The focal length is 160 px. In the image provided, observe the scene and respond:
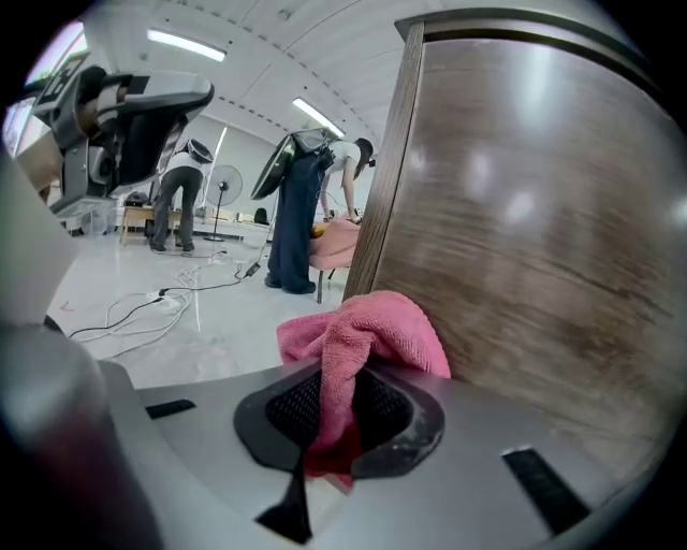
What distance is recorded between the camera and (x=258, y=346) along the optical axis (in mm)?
574

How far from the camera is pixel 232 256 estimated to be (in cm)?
174.5

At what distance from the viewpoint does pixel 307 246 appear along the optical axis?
1118 mm

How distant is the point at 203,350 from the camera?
17.17 inches

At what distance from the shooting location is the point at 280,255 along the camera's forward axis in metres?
1.115

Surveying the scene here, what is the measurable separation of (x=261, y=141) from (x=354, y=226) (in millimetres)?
3971

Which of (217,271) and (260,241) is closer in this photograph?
(217,271)

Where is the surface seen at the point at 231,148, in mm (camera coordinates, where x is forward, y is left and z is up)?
(2564, 2494, 2806)

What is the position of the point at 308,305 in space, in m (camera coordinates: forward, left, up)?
(1.095, 0.252, -0.200)

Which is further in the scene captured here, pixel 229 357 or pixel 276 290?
pixel 276 290

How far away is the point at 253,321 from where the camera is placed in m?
0.721

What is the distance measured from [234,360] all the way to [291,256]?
30.15 inches

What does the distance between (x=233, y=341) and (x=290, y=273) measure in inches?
25.68

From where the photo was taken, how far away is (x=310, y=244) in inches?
44.77

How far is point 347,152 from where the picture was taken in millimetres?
1002

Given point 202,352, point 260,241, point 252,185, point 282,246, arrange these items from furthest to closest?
point 252,185
point 260,241
point 282,246
point 202,352

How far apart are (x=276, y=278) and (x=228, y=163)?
356.9cm
